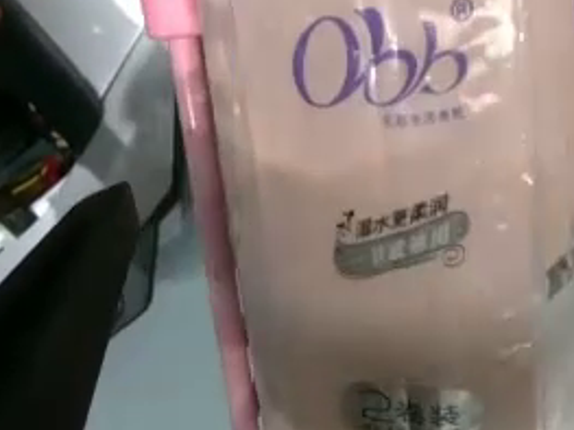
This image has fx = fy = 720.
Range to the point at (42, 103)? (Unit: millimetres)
651 mm or so.
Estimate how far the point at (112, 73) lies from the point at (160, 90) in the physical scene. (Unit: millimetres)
Estimated: 43 mm.
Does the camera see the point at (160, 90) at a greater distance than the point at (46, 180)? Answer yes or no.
No.
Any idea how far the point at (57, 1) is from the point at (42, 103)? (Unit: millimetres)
Around 91 mm.
